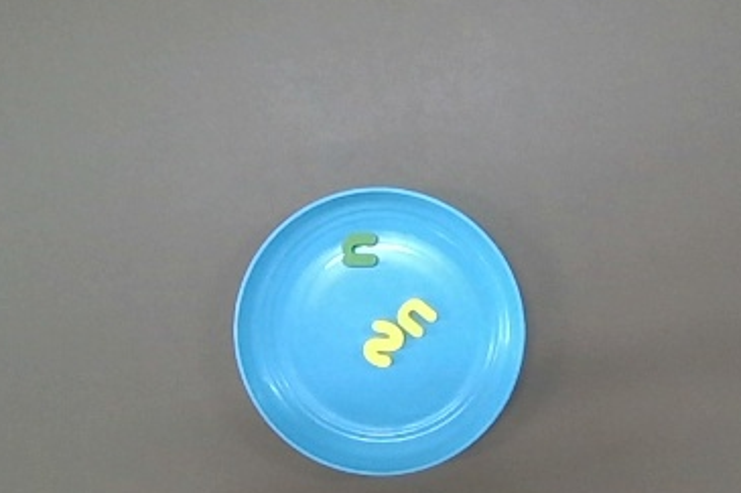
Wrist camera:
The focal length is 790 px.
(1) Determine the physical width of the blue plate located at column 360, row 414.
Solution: about 19.8 cm
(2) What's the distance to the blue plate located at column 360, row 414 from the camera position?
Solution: about 55.4 cm
